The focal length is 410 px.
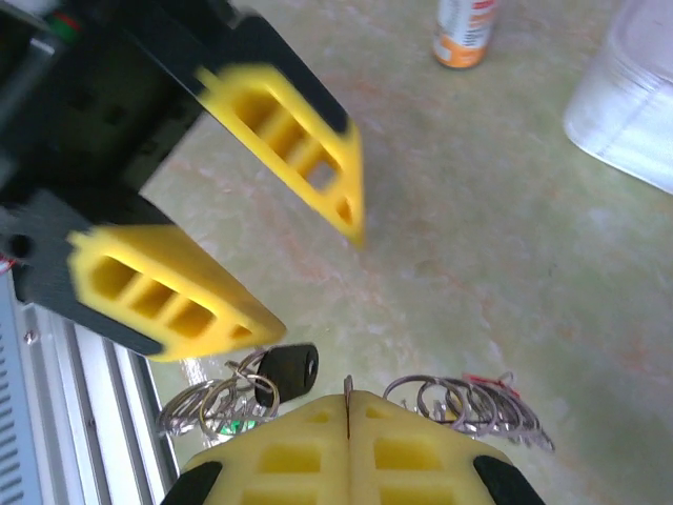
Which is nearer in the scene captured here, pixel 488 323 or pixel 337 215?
pixel 337 215

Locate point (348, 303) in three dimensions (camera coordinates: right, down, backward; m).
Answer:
(0.008, 0.042, -0.340)

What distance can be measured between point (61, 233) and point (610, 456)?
0.351 metres

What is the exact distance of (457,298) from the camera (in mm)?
333

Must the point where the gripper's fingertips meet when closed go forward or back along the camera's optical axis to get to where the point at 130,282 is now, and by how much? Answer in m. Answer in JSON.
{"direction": "forward", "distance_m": 0.020}

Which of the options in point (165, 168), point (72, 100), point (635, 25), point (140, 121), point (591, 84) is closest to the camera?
point (72, 100)

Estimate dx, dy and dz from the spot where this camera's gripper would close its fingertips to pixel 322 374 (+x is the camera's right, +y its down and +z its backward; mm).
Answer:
(-15, 58, -229)

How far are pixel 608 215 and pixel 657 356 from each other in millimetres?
118

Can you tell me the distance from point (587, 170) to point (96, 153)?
1.258 ft

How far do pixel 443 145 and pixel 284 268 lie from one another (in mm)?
187

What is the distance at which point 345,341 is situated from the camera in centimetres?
32.9

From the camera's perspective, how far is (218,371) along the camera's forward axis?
32.9 centimetres

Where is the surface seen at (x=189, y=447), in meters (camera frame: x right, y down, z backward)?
(-0.115, 0.150, -0.313)

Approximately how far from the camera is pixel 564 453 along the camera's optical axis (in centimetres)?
28.8

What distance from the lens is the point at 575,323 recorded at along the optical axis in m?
0.318

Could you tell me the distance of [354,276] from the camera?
348 mm

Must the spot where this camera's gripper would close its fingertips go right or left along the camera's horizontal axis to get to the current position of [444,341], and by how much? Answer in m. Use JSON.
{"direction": "right", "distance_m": 0.081}

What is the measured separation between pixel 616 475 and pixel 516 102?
1.054ft

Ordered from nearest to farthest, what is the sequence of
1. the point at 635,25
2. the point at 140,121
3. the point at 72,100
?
the point at 72,100
the point at 140,121
the point at 635,25

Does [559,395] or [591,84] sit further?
[591,84]

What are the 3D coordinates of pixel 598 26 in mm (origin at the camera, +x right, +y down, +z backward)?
(268, -234, -419)

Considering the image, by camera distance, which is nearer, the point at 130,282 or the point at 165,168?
the point at 130,282

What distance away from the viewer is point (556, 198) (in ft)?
1.169

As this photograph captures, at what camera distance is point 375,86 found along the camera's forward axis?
416mm

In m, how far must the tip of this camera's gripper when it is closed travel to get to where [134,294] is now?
0.065

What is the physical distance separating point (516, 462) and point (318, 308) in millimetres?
184

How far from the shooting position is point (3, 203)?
9.8 centimetres
